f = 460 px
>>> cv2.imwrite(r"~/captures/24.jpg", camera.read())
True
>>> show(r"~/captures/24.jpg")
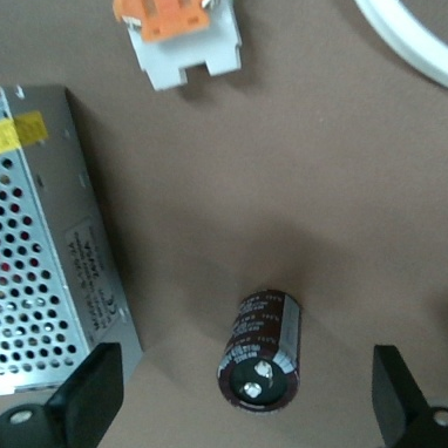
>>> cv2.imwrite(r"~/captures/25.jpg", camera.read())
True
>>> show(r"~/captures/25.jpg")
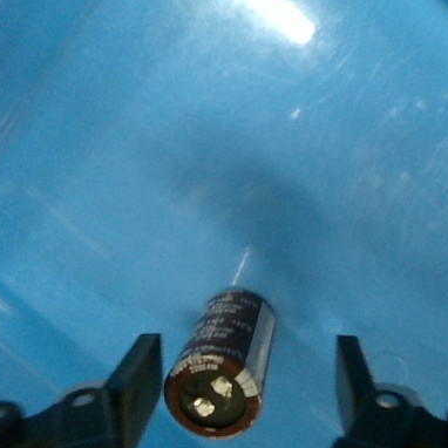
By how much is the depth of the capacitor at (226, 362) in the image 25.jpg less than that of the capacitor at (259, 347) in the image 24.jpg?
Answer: 2.5 centimeters
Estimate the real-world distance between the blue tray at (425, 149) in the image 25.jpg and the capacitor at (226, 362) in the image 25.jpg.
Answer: 9.6 centimeters
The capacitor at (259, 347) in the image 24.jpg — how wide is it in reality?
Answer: 2.8 centimeters
